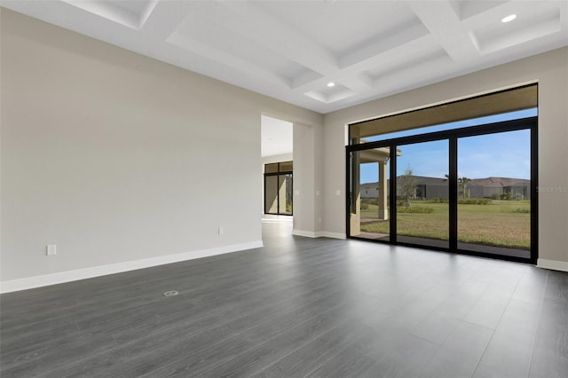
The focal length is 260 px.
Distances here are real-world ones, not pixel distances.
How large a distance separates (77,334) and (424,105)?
6054mm

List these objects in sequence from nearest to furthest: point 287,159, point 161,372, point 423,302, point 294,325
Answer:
point 161,372, point 294,325, point 423,302, point 287,159

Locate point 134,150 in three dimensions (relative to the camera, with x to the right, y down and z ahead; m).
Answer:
(-2.25, -0.58, 3.96)

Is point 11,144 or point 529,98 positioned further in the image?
point 529,98

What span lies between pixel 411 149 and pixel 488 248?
7.59 ft

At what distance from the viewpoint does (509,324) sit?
7.25 feet

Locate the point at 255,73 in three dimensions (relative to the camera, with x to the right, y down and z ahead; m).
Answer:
(-0.51, -2.05, 4.66)

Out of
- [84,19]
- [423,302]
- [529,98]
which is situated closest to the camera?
[423,302]

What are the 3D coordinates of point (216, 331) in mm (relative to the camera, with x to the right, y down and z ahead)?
(-537, 1141, 2107)

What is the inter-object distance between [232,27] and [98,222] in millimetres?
3171

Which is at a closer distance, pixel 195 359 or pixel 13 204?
pixel 195 359

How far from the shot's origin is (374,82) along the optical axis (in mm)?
5266

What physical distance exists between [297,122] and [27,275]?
5438 millimetres

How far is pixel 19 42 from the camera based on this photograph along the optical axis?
3.13m

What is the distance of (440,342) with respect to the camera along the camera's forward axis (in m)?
1.94

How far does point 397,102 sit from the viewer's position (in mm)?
5594

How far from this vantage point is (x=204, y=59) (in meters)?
4.18

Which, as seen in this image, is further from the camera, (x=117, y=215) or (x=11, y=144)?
(x=117, y=215)

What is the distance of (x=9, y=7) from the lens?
120 inches

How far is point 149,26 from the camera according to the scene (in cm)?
338

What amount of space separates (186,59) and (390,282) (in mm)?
4406

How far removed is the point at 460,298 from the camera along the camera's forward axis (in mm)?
2756

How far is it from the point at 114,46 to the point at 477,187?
632 cm
